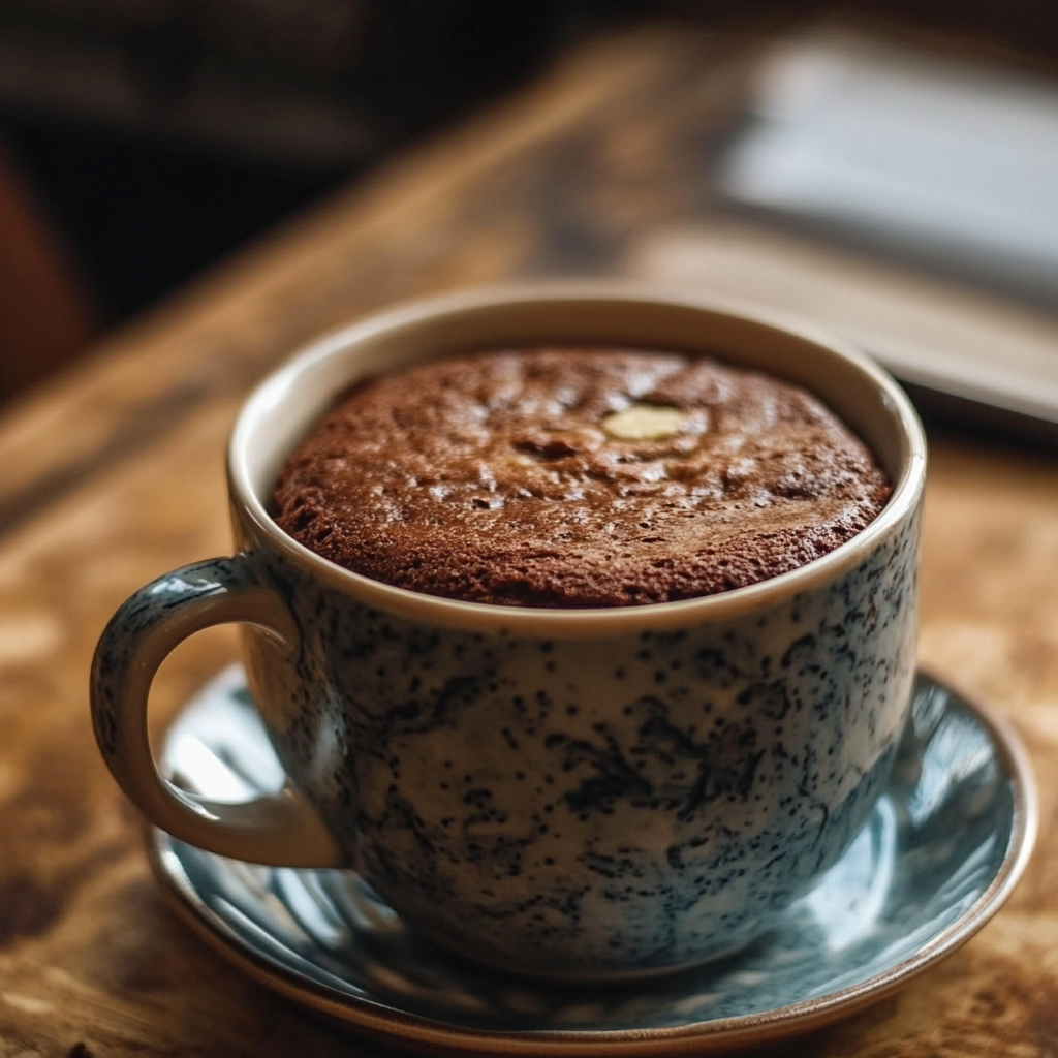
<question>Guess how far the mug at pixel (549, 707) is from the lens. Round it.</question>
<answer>25 cm</answer>
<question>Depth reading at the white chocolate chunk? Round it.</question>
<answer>31 cm</answer>
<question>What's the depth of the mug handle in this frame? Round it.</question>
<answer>27 cm</answer>
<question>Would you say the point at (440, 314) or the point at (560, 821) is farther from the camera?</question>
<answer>the point at (440, 314)</answer>
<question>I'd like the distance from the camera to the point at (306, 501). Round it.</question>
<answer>29 cm</answer>
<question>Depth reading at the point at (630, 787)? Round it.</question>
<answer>26 cm</answer>
